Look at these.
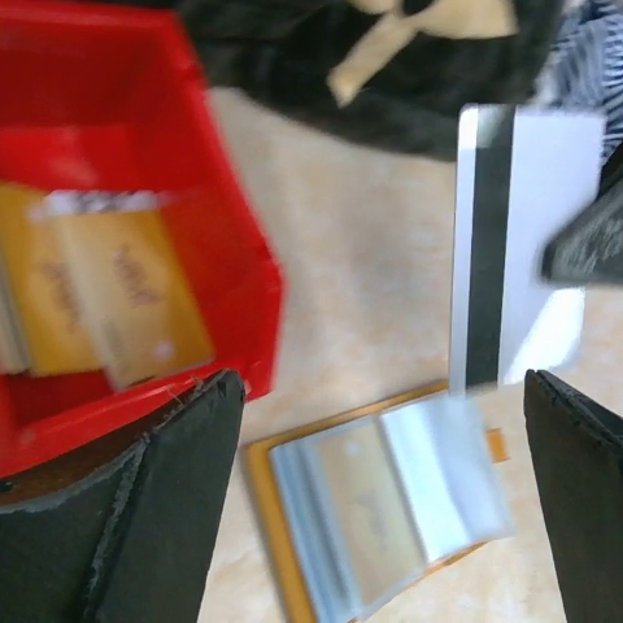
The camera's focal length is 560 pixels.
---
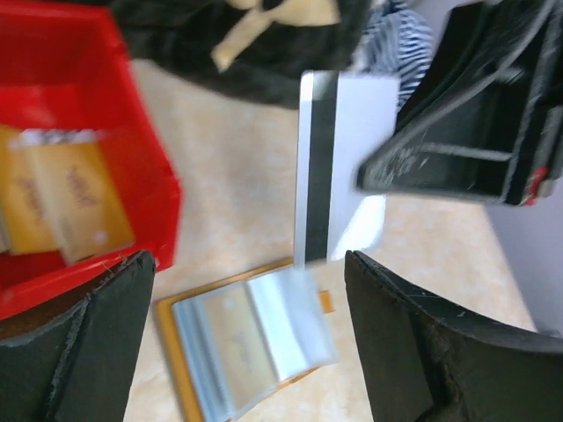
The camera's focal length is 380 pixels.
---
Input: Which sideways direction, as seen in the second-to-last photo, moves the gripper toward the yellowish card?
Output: left
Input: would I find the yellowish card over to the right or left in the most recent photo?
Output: left
